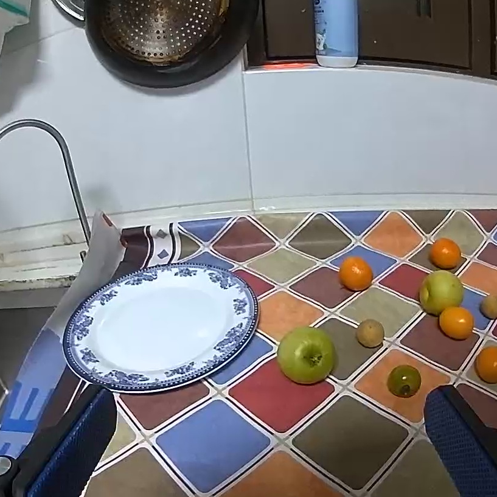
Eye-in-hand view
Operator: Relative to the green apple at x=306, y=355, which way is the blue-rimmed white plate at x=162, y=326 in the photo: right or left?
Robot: Left.
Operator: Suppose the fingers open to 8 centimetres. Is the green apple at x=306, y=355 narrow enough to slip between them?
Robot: Yes.
